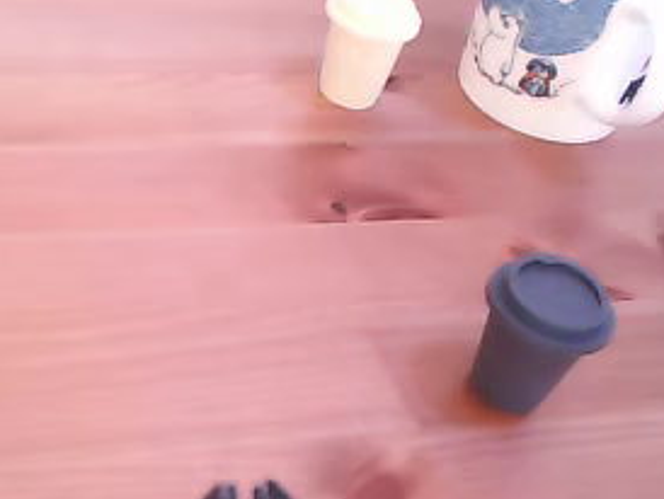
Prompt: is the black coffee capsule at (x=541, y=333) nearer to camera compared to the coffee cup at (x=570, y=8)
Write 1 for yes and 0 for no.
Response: 1

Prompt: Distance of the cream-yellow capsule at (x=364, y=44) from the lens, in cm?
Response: 41.5cm

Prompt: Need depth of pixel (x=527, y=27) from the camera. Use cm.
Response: 43.4cm

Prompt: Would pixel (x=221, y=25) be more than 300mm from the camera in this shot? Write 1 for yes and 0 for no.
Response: 1

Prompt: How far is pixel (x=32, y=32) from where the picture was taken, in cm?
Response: 41.3cm

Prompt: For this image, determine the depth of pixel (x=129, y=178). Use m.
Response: 0.365m

